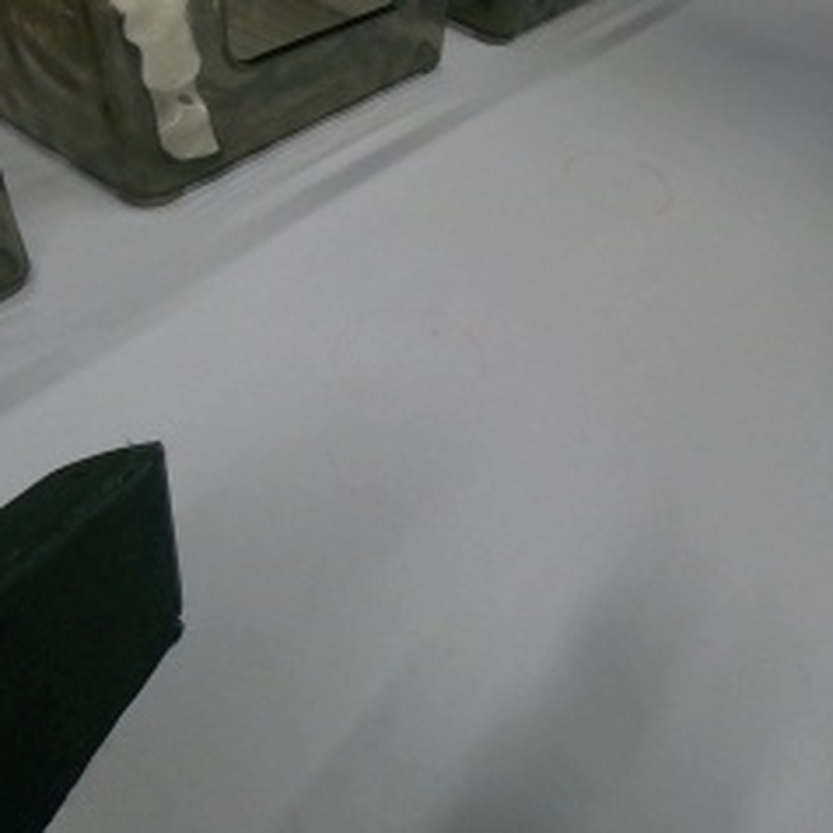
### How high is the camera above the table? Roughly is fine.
around 6 inches

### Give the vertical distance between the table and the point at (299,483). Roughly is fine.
around 0 inches

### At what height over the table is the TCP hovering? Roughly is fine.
around 2 inches

